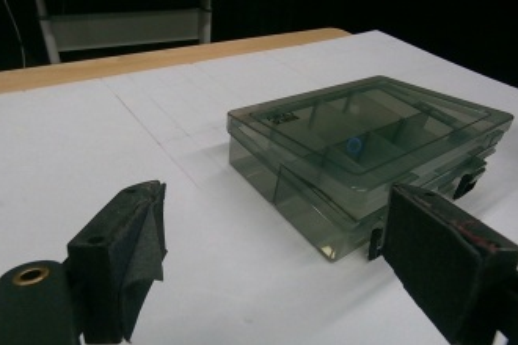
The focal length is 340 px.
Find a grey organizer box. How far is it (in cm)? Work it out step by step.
Pixel: (336, 141)
Edges: (259, 191), (505, 132)
Size in pixels = sqrt((505 - 259)^2 + (191 - 132)^2) = 253 px
True size: about 20.3 cm
Depth = focal length * true size / size in pixels = 340 * 20.3 / 253 = 27.3 cm
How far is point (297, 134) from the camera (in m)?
0.25
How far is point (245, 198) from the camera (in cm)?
26.4
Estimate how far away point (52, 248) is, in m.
0.21
